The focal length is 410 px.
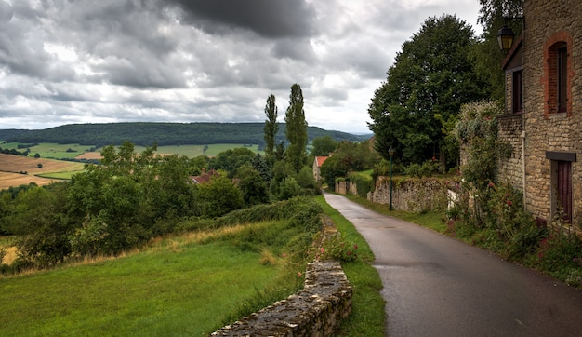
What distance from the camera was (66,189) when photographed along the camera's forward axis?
2759cm

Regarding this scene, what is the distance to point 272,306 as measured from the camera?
20.4 ft

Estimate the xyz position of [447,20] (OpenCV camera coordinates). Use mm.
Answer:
(11682, -11058, 30391)

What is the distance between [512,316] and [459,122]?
11732 millimetres

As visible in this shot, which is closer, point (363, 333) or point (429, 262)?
point (363, 333)

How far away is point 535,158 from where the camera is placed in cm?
1195

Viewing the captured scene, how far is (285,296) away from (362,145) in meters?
54.5

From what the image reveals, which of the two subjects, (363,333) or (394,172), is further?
(394,172)

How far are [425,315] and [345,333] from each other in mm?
1694

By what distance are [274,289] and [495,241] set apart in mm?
7725

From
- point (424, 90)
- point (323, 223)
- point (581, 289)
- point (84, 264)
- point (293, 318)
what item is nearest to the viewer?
point (293, 318)

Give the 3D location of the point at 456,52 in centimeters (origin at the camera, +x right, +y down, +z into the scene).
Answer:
(1194, -833, 2931)

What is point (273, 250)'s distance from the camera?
18.2 m

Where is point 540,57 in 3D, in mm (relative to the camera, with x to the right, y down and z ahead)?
(7216, -3212, 11781)

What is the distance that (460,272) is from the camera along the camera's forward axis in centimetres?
1012

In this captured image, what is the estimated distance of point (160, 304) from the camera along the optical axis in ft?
37.3

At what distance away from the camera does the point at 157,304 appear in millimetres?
11414

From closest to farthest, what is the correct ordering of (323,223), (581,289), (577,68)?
(581,289) < (577,68) < (323,223)

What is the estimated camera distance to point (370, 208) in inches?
1266

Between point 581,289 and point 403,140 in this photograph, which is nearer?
point 581,289

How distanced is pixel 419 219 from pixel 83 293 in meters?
16.2

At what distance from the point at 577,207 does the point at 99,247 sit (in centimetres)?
2501

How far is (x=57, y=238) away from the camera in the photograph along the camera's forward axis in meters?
25.2
